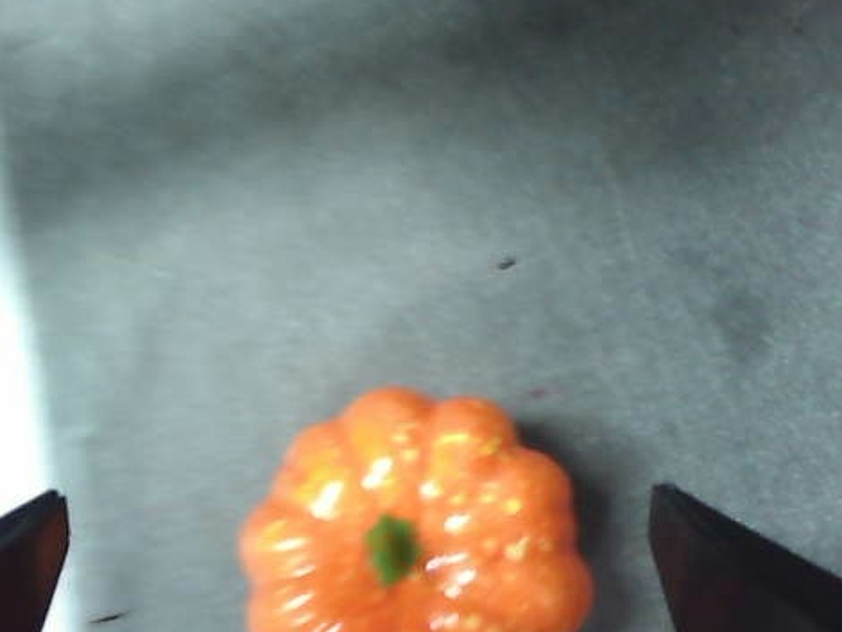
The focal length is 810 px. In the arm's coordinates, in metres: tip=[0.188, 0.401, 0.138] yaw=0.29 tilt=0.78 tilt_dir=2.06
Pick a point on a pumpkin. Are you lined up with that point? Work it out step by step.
Pumpkin: at (412, 566)
Spot straight below the gripper: (413, 557)
Error right in the picture ≈ 0.001 m
Error up in the picture ≈ -0.001 m
Picture right, in the arm's axes = (cos(yaw), sin(yaw)) = (cos(0.29), sin(0.29)) = (0.958, 0.286)
Picture up, in the arm's axes = (-sin(yaw), cos(yaw)) = (-0.286, 0.958)
Move = error right × picture right + error up × picture up = 0.001 × (0.958, 0.286) + (-0.001) × (-0.286, 0.958) = (0.001, -0.001) m
New position = tip + move = (0.188, 0.401) + (0.001, -0.001) = (0.189, 0.400) m
Length of the move = √(0.001² + (-0.001)²) = 0.001 m
Lined up (within 0.02 m)? 0.001 < 0.02, so yes
